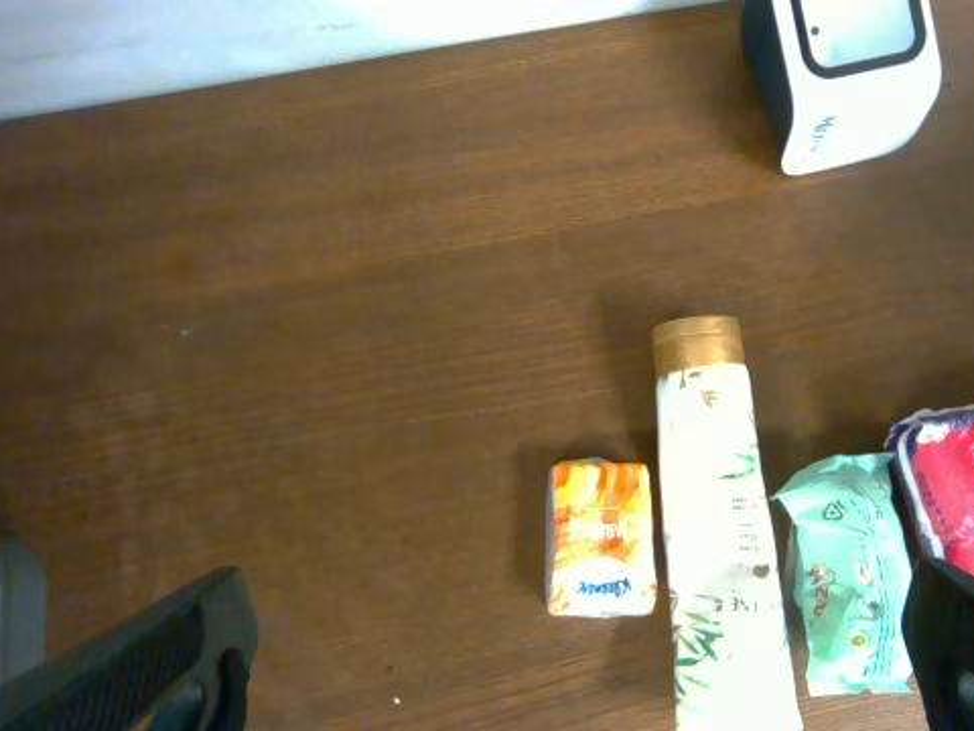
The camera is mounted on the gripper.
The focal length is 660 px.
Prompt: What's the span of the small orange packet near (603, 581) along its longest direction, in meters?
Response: 0.078 meters

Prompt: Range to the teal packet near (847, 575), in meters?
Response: 0.314 meters

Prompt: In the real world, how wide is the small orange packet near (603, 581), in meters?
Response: 0.054 meters

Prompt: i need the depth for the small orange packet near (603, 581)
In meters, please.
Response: 0.334 meters

